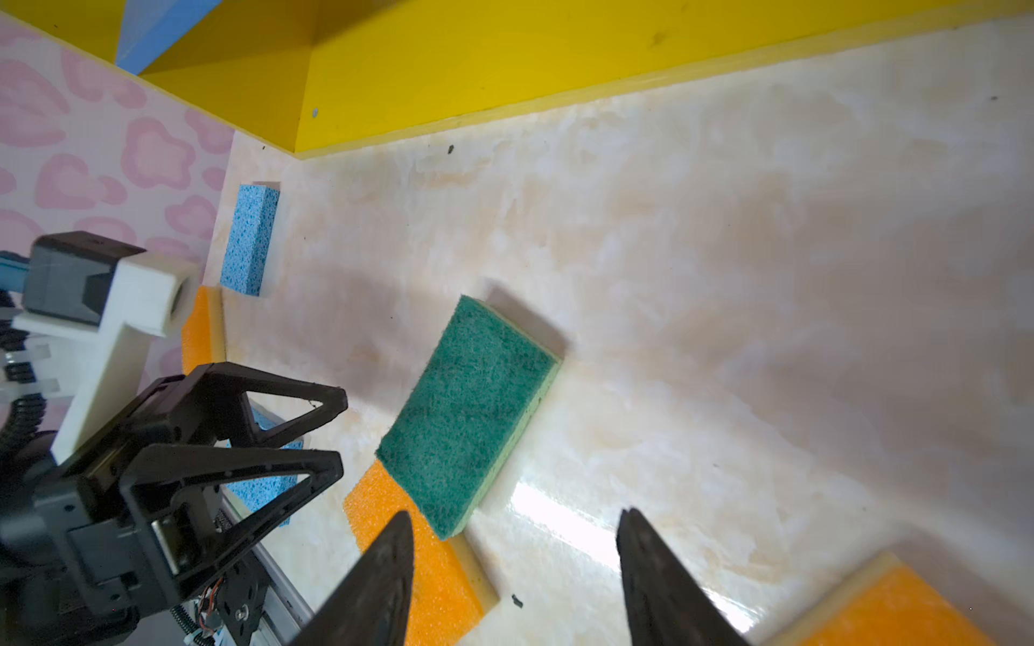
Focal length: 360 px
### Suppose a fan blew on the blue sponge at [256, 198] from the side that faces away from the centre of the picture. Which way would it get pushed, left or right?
right

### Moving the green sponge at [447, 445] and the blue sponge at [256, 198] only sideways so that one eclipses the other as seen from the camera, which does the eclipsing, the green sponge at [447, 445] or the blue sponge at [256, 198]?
the green sponge

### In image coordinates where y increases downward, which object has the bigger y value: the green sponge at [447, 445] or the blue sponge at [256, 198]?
the green sponge

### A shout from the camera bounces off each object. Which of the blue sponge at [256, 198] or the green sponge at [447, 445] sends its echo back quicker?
the green sponge

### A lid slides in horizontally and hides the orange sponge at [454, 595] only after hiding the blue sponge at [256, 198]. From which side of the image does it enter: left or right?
left

